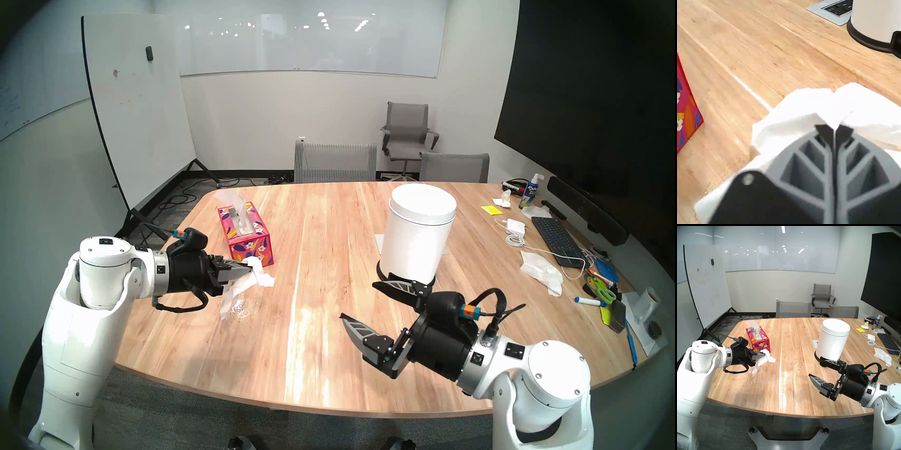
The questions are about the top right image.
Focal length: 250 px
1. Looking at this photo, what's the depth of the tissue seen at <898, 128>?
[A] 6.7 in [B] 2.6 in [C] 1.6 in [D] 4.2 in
D
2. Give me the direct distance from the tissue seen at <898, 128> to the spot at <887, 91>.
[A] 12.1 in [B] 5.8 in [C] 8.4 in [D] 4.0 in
A
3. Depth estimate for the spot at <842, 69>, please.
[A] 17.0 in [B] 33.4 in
A
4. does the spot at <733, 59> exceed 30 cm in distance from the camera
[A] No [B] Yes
B
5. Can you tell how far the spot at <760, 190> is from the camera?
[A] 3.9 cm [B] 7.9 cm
B
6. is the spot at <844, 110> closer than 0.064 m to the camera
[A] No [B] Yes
A
